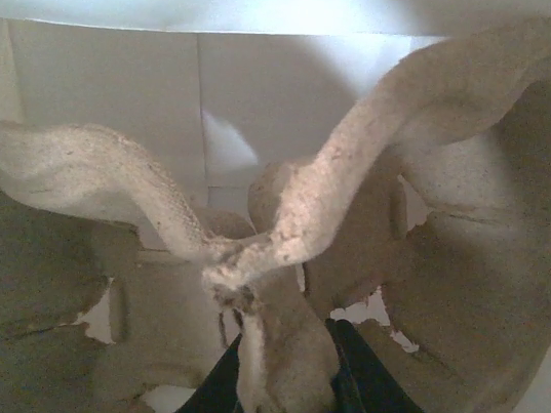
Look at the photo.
[INFO] depth reading for the grey pulp cup carrier @ (456, 209): 12.8 cm.
[INFO] depth of pixel (514, 387): 12.1 cm.
[INFO] pixel (8, 225) behind pixel (87, 202) (depth): 2.2 cm.
[INFO] pixel (24, 184) distance from viewpoint: 9.2 cm.
[INFO] pixel (45, 348) depth (from camera): 13.1 cm.
[INFO] pixel (87, 202) → pixel (547, 254) length: 13.0 cm.
[INFO] viewer distance to pixel (547, 254): 12.0 cm.
